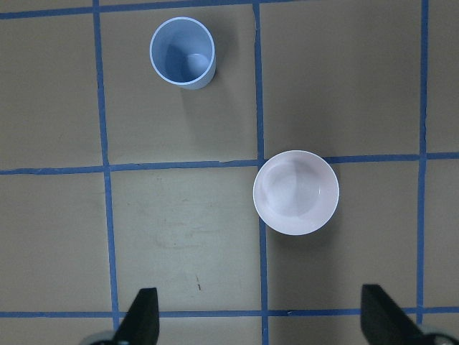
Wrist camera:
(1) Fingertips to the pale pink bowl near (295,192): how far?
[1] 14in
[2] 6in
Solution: [1] 14in
